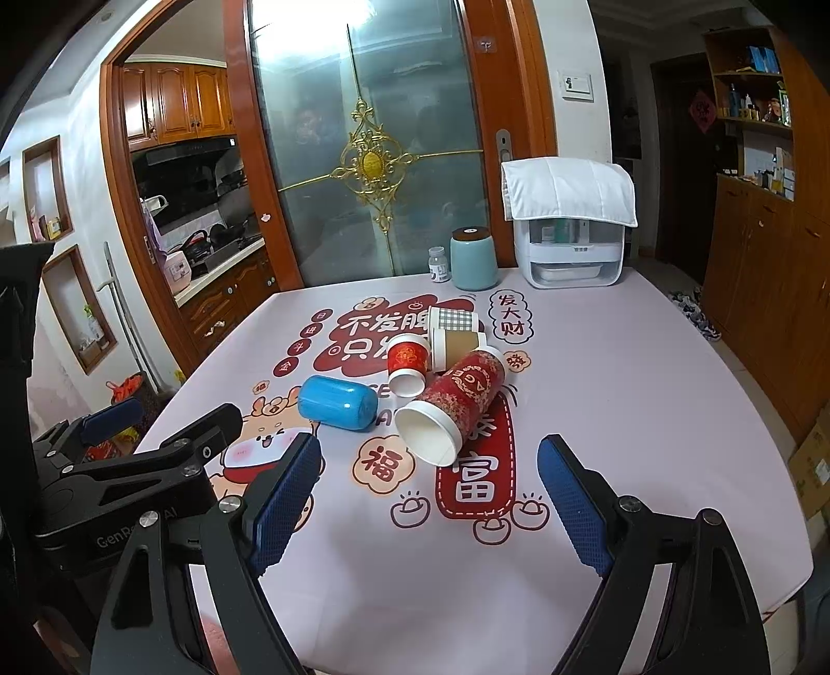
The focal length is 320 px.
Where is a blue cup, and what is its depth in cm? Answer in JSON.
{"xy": [339, 403], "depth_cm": 42.3}
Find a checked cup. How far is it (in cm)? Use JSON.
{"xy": [453, 318], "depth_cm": 54.6}
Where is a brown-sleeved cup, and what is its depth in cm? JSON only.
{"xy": [457, 348], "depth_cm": 48.7}
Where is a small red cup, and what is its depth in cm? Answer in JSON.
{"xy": [409, 364], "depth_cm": 46.7}
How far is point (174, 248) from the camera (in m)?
1.581
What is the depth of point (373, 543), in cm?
30.3
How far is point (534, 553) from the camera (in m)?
0.268
